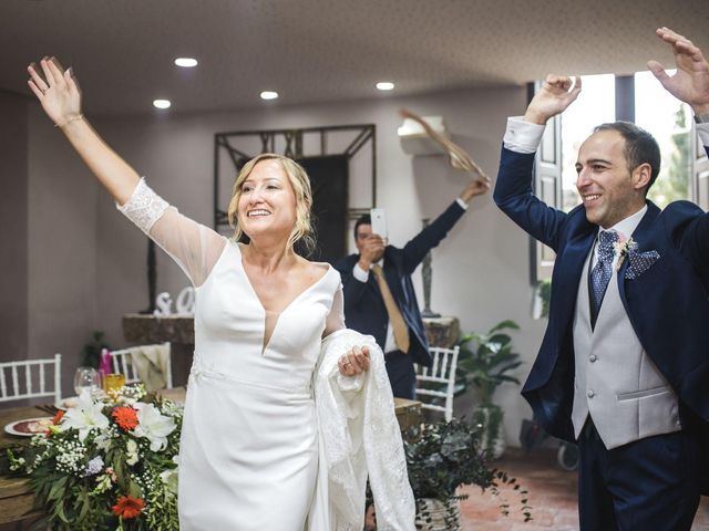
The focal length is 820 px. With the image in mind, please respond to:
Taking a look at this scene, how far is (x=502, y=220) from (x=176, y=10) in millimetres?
2994

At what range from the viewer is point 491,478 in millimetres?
2922

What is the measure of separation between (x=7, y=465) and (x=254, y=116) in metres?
5.17

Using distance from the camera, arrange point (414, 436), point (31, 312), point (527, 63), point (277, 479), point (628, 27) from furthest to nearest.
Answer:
1. point (31, 312)
2. point (527, 63)
3. point (628, 27)
4. point (414, 436)
5. point (277, 479)

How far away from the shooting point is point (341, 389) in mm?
2057

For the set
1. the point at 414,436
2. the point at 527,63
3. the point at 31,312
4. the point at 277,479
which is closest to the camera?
the point at 277,479

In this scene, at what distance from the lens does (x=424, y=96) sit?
6.61m

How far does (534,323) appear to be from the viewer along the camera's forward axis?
6281 millimetres

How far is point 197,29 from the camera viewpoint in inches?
192

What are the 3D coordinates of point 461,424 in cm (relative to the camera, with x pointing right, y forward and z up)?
(40, 307, -59)

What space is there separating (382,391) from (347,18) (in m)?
3.12

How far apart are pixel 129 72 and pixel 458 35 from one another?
8.03 ft

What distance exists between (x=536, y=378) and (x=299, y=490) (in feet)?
2.30

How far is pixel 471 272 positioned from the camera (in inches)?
255

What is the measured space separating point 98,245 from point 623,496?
21.4 ft

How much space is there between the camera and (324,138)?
6.92 m

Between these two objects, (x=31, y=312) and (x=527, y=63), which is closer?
(x=527, y=63)

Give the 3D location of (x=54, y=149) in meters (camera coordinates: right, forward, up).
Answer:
(-2.62, 7.18, 1.01)

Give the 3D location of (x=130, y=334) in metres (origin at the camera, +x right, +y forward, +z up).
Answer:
(-1.88, 6.89, -0.58)

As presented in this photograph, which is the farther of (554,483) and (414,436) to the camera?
(554,483)

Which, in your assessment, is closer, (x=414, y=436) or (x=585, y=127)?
(x=414, y=436)

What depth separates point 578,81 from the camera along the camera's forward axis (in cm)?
224

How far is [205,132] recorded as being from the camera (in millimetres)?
7359
